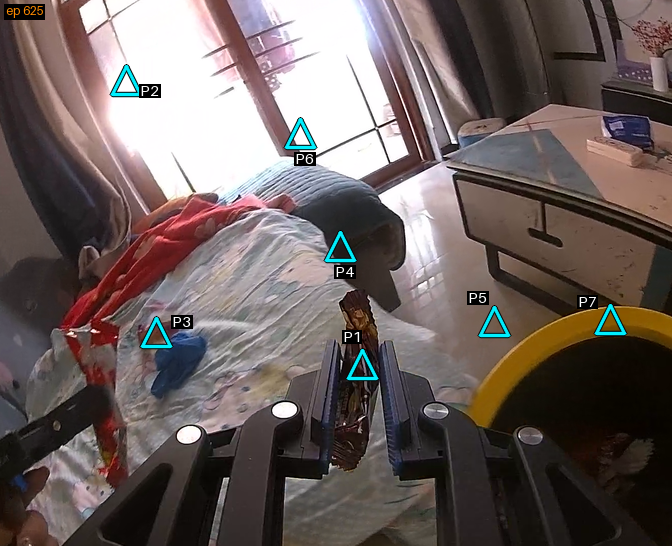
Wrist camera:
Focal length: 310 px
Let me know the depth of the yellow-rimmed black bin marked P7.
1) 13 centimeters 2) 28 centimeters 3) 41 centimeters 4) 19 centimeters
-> 4) 19 centimeters
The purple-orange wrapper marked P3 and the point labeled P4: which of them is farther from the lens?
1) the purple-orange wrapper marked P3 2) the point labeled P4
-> 2) the point labeled P4
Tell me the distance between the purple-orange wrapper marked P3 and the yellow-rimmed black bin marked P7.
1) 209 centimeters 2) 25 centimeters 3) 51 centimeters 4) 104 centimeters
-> 3) 51 centimeters
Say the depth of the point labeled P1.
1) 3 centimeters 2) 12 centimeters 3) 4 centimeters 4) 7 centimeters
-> 2) 12 centimeters
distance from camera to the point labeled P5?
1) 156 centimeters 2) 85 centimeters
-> 2) 85 centimeters
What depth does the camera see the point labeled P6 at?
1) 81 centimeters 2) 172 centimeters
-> 2) 172 centimeters
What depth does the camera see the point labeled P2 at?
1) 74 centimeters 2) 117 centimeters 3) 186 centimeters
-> 2) 117 centimeters
